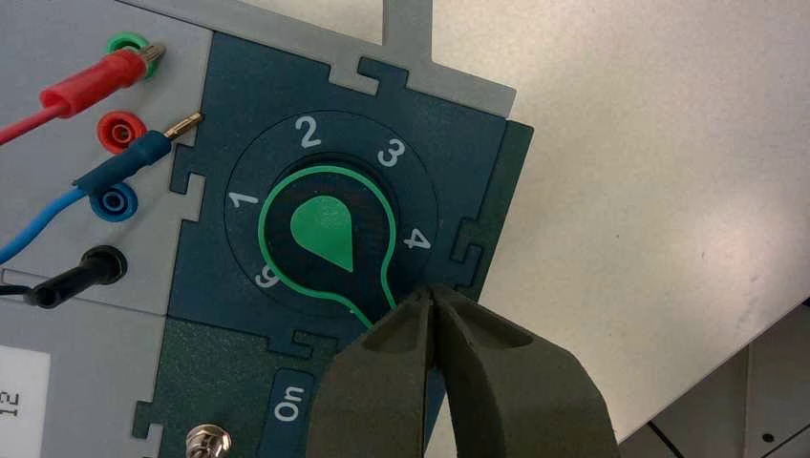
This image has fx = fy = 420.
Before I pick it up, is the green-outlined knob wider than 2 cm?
Yep.

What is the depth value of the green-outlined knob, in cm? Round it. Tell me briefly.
Roughly 13 cm from the viewpoint.

